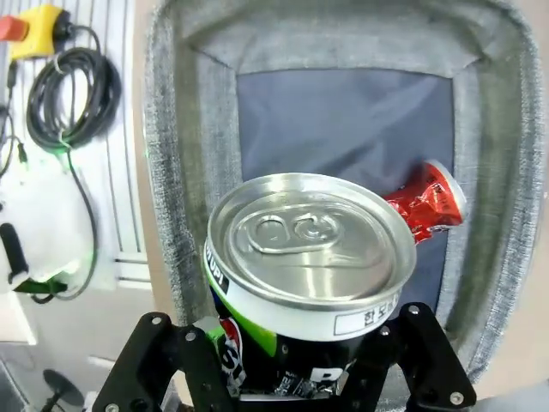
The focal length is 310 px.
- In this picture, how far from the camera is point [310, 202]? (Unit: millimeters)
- 120 millimeters from the camera.
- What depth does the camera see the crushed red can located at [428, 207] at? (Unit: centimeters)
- It's about 17.2 centimeters away.
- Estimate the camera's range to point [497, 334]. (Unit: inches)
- That's 6.8 inches.
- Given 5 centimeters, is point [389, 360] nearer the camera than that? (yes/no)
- No.
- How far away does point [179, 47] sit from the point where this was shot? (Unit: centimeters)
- 15.9 centimeters, roughly.
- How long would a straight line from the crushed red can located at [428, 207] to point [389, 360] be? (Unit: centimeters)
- Best guess: 11.2 centimeters.
